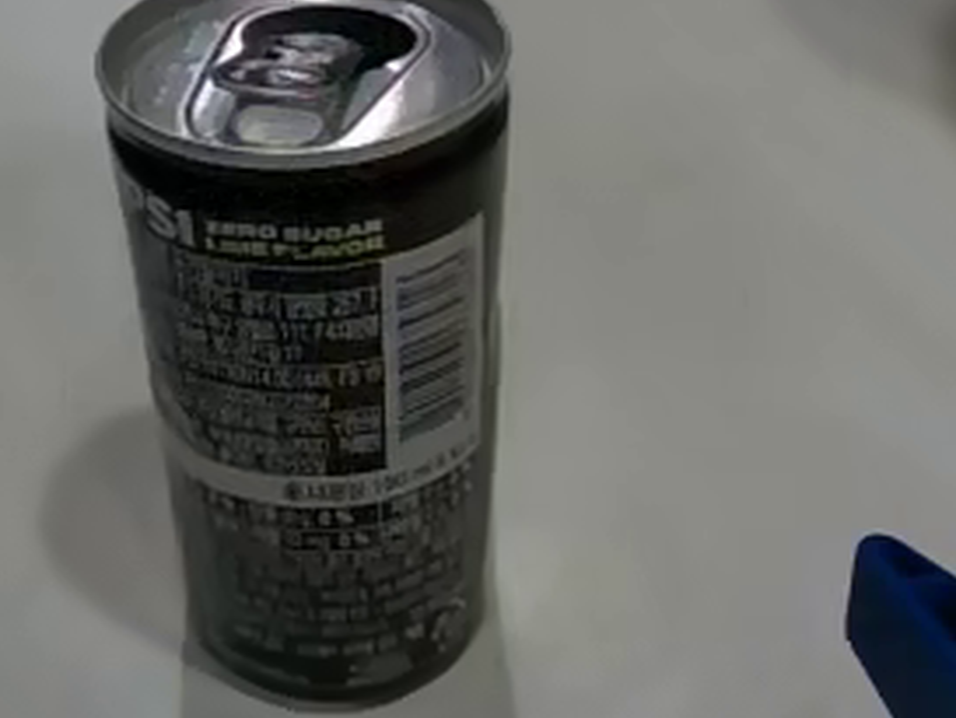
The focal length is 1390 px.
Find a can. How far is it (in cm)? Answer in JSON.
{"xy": [313, 211], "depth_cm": 15.4}
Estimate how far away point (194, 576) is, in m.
0.205
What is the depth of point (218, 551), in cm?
19.3
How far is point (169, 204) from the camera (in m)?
0.159
